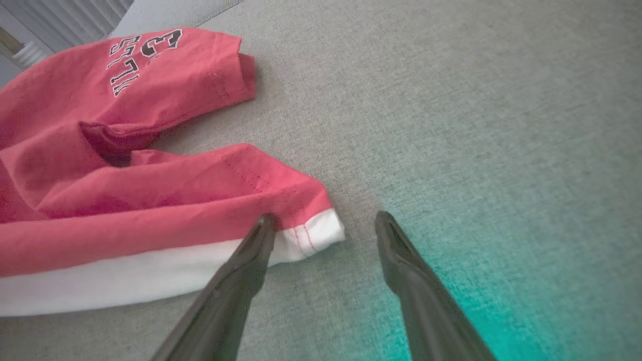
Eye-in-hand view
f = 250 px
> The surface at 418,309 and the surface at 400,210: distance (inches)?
1.6 inches.
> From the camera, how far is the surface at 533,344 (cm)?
7.4 centimeters.
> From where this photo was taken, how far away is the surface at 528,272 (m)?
0.081 meters.
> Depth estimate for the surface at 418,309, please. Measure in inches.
2.7 inches.
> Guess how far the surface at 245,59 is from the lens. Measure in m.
0.159 meters.
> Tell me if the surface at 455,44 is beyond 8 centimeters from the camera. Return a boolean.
True
